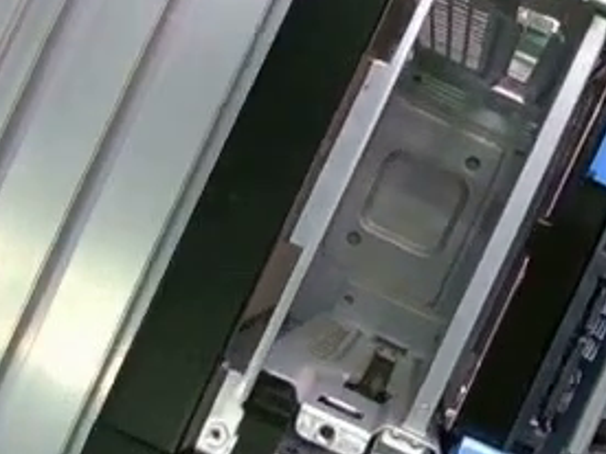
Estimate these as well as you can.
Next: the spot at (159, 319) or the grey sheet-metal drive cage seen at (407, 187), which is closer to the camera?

spot at (159, 319)

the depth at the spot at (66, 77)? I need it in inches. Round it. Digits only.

15

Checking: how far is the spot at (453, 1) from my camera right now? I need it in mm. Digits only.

253

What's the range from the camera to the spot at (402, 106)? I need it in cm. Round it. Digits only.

35

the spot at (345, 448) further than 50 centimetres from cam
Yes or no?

no

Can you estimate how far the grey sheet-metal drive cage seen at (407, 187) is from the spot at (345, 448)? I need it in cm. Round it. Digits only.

17

